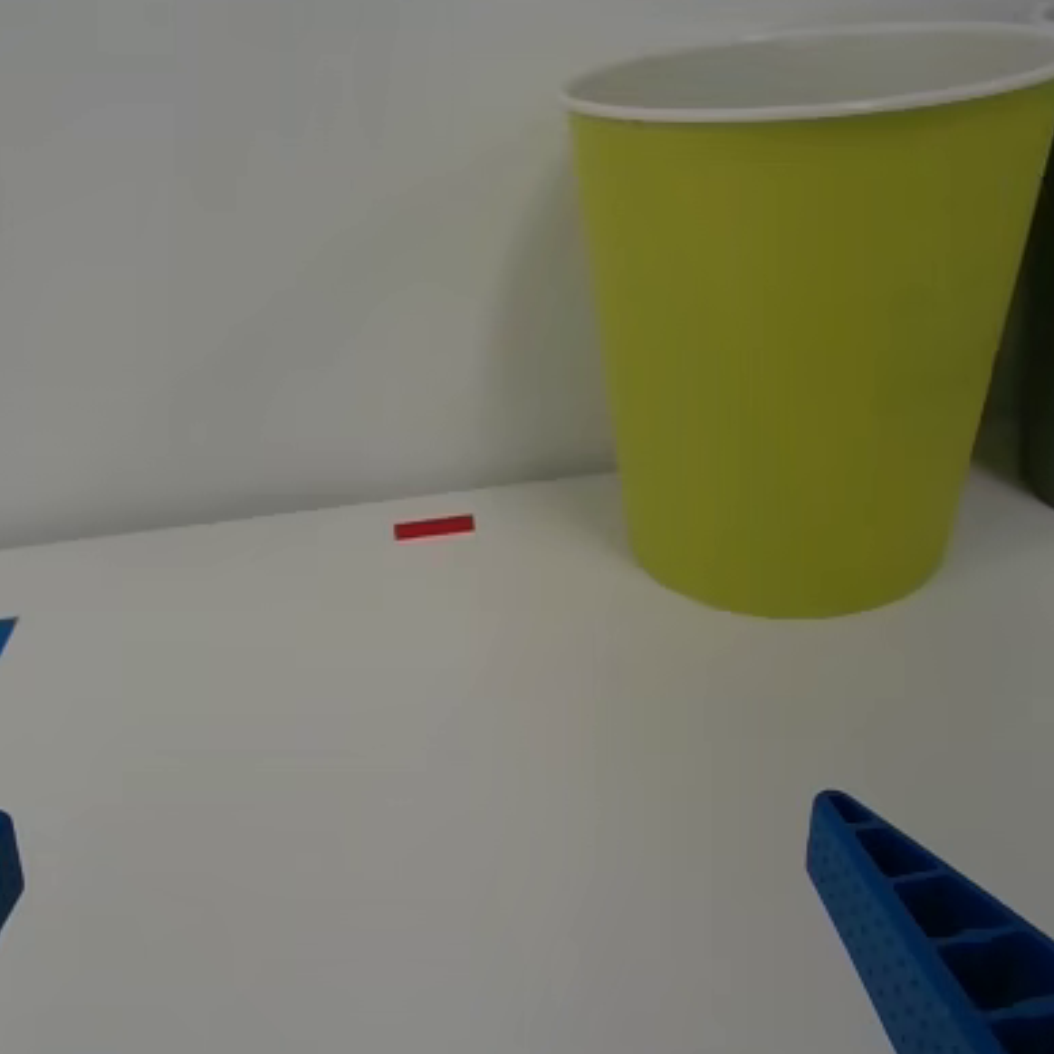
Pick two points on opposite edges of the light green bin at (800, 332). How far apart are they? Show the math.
True span ≈ 27.4 cm
Edges: (819, 37), (861, 609)
Span in pixels = √((861 − 819)² + (609 − 37)²) = 574 px
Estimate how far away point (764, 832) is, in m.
0.37
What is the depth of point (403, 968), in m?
0.34
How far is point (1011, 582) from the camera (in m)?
0.49
